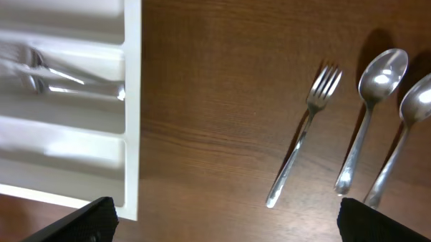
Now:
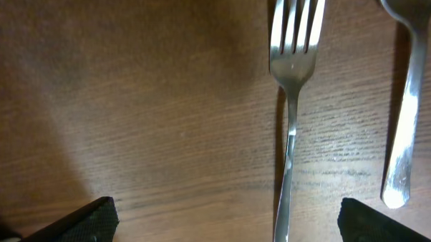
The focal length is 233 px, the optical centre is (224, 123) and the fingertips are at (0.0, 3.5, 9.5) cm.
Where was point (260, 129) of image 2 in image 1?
[291, 125]
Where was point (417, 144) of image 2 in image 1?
[358, 162]
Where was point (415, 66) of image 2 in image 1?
[364, 124]
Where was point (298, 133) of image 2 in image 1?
[307, 134]
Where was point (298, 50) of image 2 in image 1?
[321, 97]
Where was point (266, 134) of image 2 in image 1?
[292, 129]
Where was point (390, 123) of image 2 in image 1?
[349, 147]
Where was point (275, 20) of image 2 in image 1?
[316, 81]
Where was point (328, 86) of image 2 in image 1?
[328, 117]
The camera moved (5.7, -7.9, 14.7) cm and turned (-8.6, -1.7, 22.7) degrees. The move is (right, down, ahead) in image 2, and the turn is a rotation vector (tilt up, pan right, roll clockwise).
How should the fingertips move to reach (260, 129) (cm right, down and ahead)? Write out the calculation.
In image 1: (291, 125)
Lens distortion: small
Without the rotation = (291, 125) rotated by (8.6, 1.7, -22.7) degrees = (288, 62)
Parallax in y = 62 - 129 = -67 px
Pixels from centre = 62 - 123 = -61 px
Depth = (focal length * move down - pixels from centre * move ahead) / parallax = (233 * (-7.9) - (-61) * 14.7) / (-67) = (-1840.7 - (-896.7)) / (-67) = -944 / (-67) = 14.1 cm
Right of the camera = (x - centre x) * depth / focal length = (260 - 224) * 14.1 / 233 = 2.2 cm
Down from the camera = (y - centre y) * depth / focal length = (129 - 123) * 14.1 / 233 = 0.4 cm
From the fingertips = (right, down, depth) - fingertips = (2.2, 0.4, 14.1) - (0.0, 3.5, 9.5) = (2.2, -3.1, 4.6) cm
Between the fingers? no
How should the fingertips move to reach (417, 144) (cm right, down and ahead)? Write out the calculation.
In image 1: (358, 162)
Lens distortion: small
Without the rotation = (358, 162) rotated by (8.6, 1.7, -22.7) degrees = (366, 71)
Parallax in y = 71 - 144 = -73 px
Pixels from centre = 71 - 123 = -52 px
Depth = (focal length * move down - pixels from centre * move ahead) / parallax = (233 * (-7.9) - (-52) * 14.7) / (-73) = (-1840.7 - (-764.4)) / (-73) = -1076.3 / (-73) = 14.7 cm
Right of the camera = (x - centre x) * depth / focal length = (417 - 224) * 14.7 / 233 = 12.2 cm
Down from the camera = (y - centre y) * depth / focal length = (144 - 123) * 14.7 / 233 = 1.3 cm
From the fingertips = (right, down, depth) - fingertips = (12.2, 1.3, 14.7) - (0.0, 3.5, 9.5) = (12.2, -2.2, 5.2) cm
Between the fingers? no
